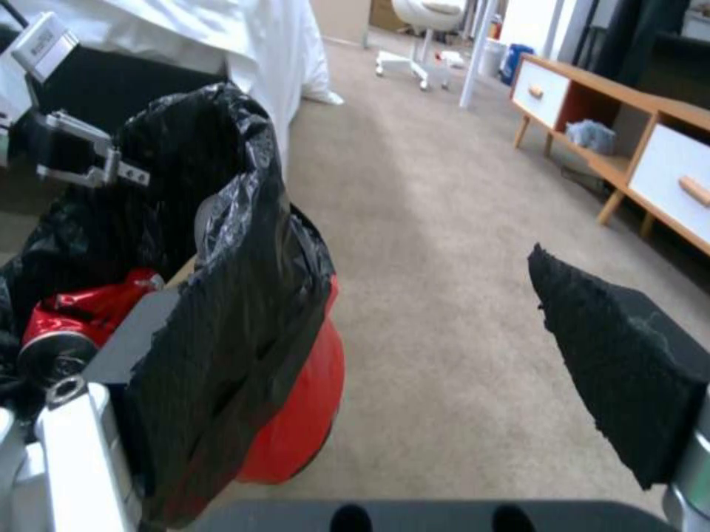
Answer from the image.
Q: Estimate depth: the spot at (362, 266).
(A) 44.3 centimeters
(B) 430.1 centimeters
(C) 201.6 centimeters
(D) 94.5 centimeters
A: D
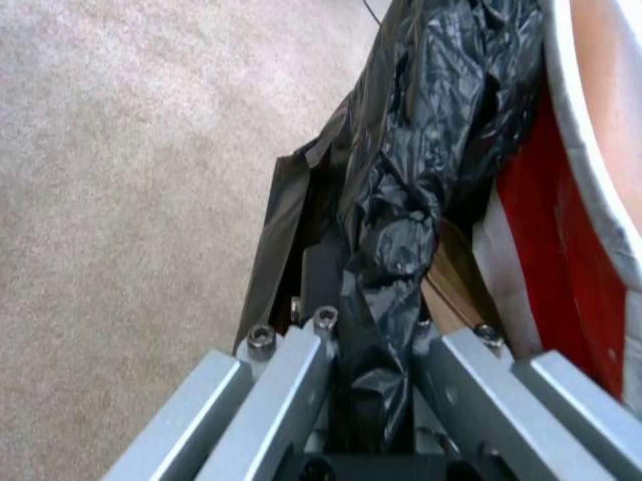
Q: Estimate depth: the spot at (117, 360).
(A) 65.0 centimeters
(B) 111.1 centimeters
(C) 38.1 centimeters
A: C
